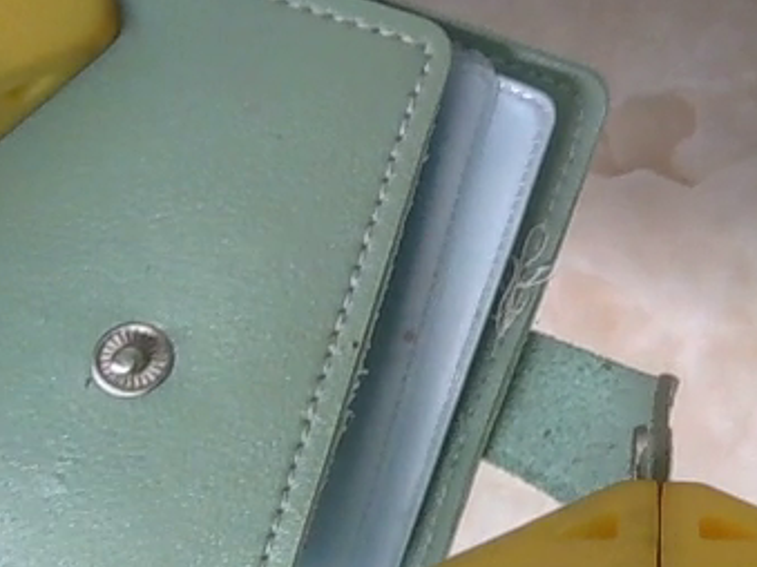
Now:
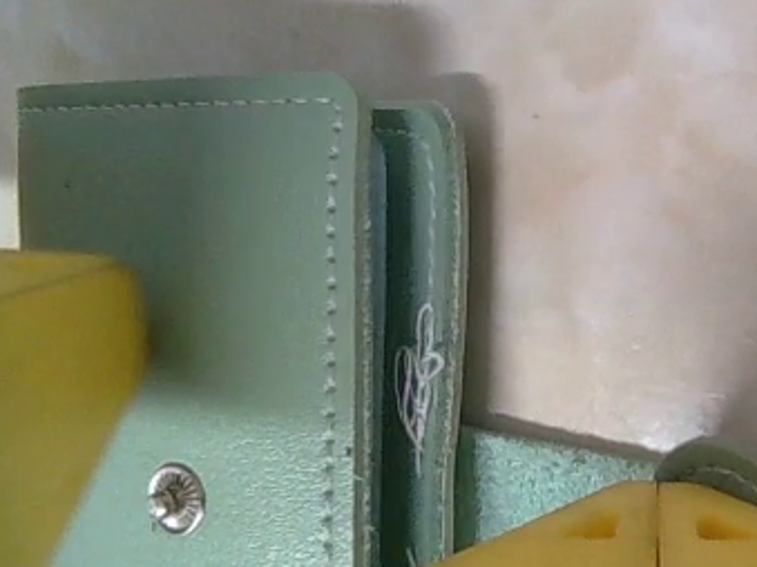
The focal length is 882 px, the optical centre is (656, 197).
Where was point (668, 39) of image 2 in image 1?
out of view
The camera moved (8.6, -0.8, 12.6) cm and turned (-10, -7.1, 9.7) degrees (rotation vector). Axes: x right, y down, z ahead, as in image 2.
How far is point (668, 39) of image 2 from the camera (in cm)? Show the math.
In image 1: out of view, so can't triangulate
Depth by eye ~ 9.6 cm
